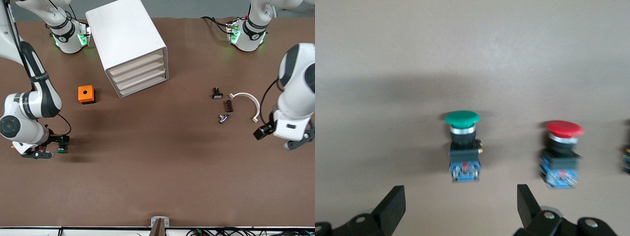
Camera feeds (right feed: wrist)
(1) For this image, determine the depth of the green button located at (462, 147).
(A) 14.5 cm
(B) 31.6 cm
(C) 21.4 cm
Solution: (C)
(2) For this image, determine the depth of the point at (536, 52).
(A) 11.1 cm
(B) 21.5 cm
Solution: (B)
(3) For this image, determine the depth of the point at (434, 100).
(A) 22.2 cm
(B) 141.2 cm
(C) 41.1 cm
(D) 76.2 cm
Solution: (A)
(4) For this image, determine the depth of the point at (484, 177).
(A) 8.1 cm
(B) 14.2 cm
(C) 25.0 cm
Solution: (C)
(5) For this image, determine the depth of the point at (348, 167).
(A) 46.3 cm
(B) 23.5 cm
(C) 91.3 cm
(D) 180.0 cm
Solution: (B)
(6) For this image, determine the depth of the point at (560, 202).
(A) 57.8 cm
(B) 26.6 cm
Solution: (B)
